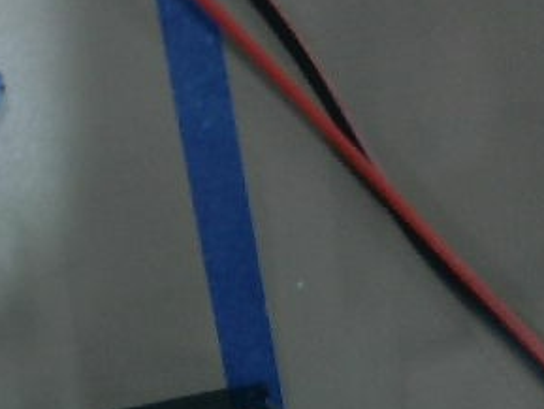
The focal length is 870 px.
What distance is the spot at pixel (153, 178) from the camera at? 6.1 inches
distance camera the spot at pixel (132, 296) 6.3 inches
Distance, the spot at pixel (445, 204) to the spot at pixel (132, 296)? 2.3 inches
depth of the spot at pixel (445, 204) 6.5 inches
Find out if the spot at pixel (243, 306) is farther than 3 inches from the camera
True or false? true
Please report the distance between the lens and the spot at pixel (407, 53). 6.2 inches
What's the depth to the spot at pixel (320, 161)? 6.3 inches
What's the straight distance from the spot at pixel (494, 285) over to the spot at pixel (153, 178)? 2.7 inches
